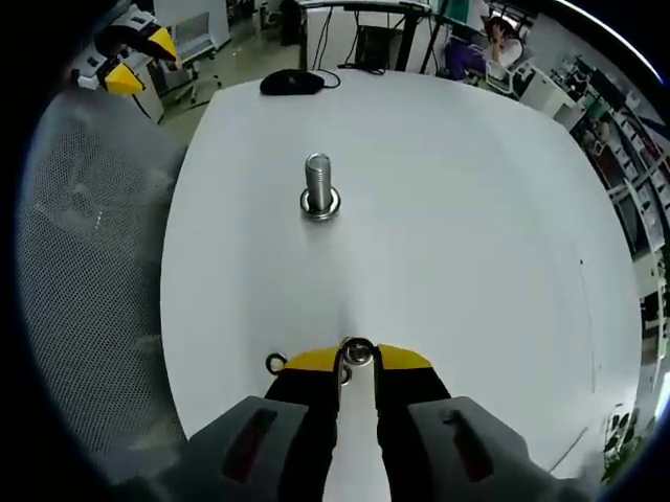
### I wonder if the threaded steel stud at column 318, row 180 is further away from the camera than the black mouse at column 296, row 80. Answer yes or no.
No

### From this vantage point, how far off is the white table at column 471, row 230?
~21.5 centimetres

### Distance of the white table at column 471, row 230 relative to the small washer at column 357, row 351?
~17.8 centimetres

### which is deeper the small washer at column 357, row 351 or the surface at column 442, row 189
The surface at column 442, row 189

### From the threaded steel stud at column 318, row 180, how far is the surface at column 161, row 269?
~19.5 centimetres

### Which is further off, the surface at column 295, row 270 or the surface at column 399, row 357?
The surface at column 295, row 270

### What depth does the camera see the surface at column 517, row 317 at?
~18.1 centimetres

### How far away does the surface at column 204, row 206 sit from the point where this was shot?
~20.4 centimetres

